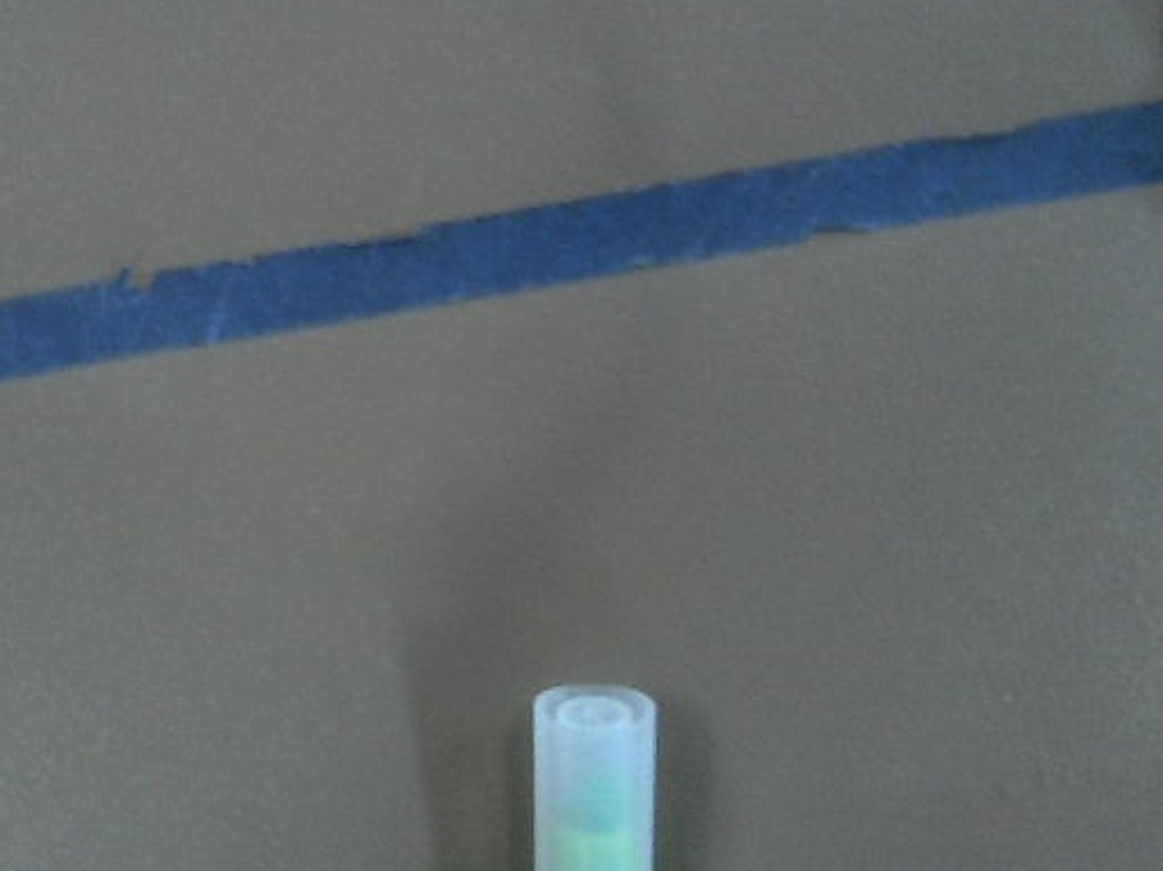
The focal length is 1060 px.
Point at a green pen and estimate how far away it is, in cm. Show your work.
Position in the image: (589, 730)
Edge pixels: (537, 848), (651, 848)
Size in pixels = 651 - 537 = 114 px
Physical size ≈ 1.5 cm
Depth = focal length × physical size / size in pixels = 1060 × 1.5 / 114 = 13.9 cm
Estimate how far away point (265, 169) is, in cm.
13.3
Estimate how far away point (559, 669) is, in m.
0.146
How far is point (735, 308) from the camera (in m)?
0.137
